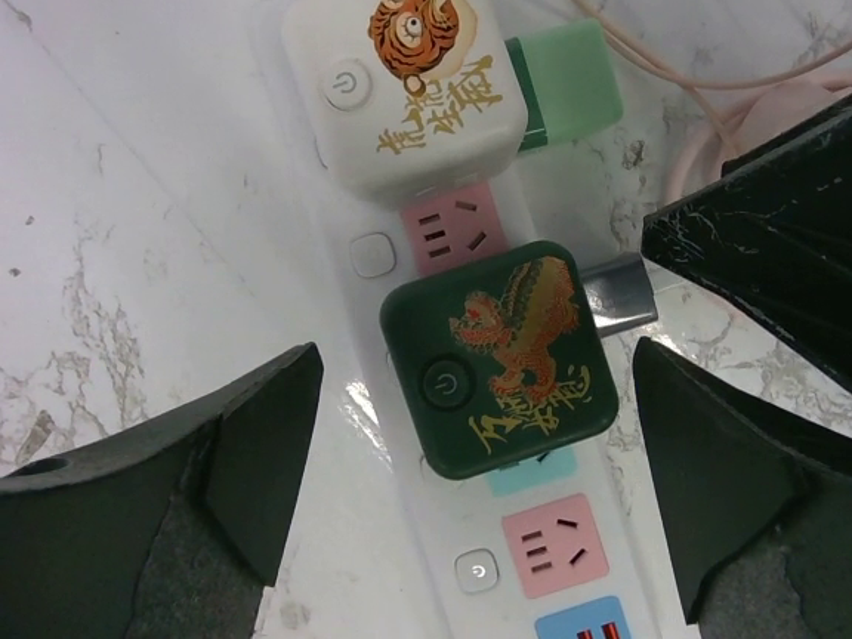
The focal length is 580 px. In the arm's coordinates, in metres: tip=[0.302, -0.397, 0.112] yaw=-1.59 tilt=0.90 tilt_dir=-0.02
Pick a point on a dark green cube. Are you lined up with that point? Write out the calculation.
Dark green cube: at (497, 357)
Going straight down, the gripper lands at: (475, 356)
Offset right in the picture ≈ 0.006 m
Offset up in the picture ≈ 0.000 m
Picture right, in the arm's axes = (cos(yaw), sin(yaw)) = (cos(-1.59), sin(-1.59)) = (-0.019, -1.000)
Picture up, in the arm's axes = (-sin(yaw), cos(yaw)) = (1.000, -0.019)
Move = offset right * picture right + offset up * picture up = 0.006 * (-0.019, -1.000) + 0.000 * (1.000, -0.019) = (0.000, -0.006) m
New position = tip + move = (0.302, -0.397) + (0.000, -0.006) = (0.302, -0.403) m
Distance to move = sqrt(0.000^2 + (-0.006)^2) = 0.006 m
Lined up (within 0.02 m)? 0.006 < 0.02, so yes
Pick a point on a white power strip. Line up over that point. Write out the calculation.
White power strip: at (521, 531)
Going straight down, the gripper lands at: (475, 356)
Offset right in the picture ≈ 0.015 m
Offset up in the picture ≈ -0.073 m
Picture right, in the arm's axes = (cos(yaw), sin(yaw)) = (cos(-1.59), sin(-1.59)) = (-0.019, -1.000)
Picture up, in the arm's axes = (-sin(yaw), cos(yaw)) = (1.000, -0.019)
Move = offset right * picture right + offset up * picture up = 0.015 * (-0.019, -1.000) + (-0.073) * (1.000, -0.019) = (-0.073, -0.014) m
New position = tip + move = (0.302, -0.397) + (-0.073, -0.014) = (0.229, -0.411) m
Distance to move = sqrt((-0.073)^2 + (-0.014)^2) = 0.074 m
Lined up to begin with (within 0.02 m)? 0.074 >= 0.02, so no
